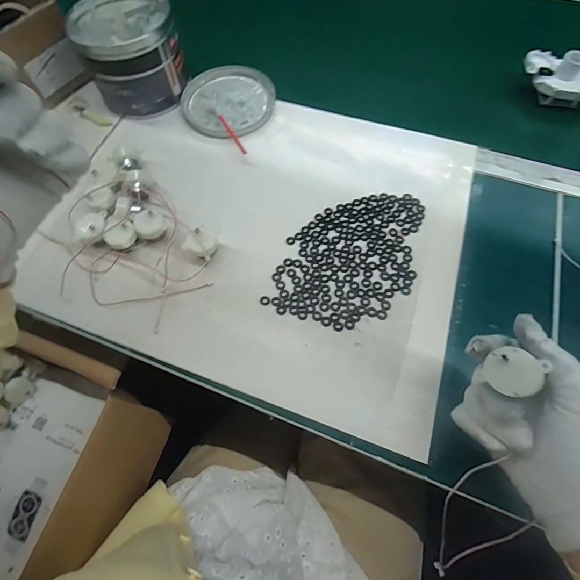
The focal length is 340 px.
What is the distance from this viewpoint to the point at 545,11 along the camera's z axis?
2.237 ft

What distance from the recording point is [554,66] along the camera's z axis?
448mm

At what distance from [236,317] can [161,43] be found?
0.35 metres

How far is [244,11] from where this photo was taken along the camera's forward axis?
1.03m

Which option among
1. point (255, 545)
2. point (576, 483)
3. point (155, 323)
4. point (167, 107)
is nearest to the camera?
point (576, 483)

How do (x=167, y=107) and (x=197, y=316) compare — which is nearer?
(x=197, y=316)

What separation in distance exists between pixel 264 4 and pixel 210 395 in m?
1.19

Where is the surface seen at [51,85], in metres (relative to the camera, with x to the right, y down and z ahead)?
(-0.330, -0.283, 0.446)

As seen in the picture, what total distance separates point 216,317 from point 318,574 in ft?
0.86

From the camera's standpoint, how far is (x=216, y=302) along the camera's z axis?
35.7 cm

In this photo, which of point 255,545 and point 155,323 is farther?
point 255,545

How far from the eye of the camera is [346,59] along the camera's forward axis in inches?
41.69

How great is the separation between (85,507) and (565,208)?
60.9cm

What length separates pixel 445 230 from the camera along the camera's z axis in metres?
0.39

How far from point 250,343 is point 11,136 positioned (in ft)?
0.79

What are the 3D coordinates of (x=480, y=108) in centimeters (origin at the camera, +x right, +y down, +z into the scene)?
(46.4, -44.4, 83.3)

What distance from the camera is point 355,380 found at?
12.92 inches

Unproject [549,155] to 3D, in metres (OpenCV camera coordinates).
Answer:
(0.594, -0.311, 0.797)

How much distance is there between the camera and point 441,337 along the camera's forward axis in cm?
34.5

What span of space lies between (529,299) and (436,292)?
0.305 ft

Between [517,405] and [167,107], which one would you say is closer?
[517,405]

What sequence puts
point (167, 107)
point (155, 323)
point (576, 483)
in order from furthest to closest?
point (167, 107) → point (155, 323) → point (576, 483)

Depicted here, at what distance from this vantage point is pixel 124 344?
34.1 cm
